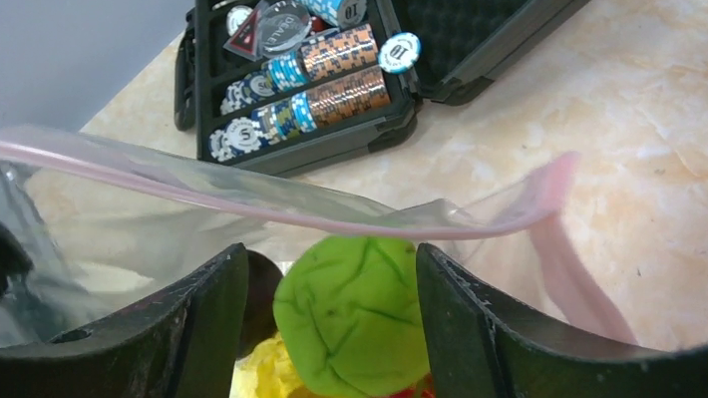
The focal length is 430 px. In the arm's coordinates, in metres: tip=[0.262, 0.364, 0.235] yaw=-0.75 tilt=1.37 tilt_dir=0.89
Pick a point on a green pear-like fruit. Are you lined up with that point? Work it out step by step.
Green pear-like fruit: pixel (350, 320)
Going straight down, the gripper lands at: (346, 267)
Error right in the image ≈ 0.000 m
Error up in the image ≈ -0.019 m
Image right, in the arm's axes = (cos(yaw), sin(yaw)) = (cos(-0.75), sin(-0.75)) = (0.732, -0.682)
Image up, in the arm's axes = (-sin(yaw), cos(yaw)) = (0.682, 0.732)
Move = error right × image right + error up × image up = 0.000 × (0.732, -0.682) + (-0.019) × (0.682, 0.732) = (-0.013, -0.014) m
New position = tip + move = (0.262, 0.364) + (-0.013, -0.014) = (0.249, 0.350) m
Length of the move = √((-0.013)² + (-0.014)²) = 0.019 m
Lined up (within 0.02 m)? 0.019 < 0.02, so yes
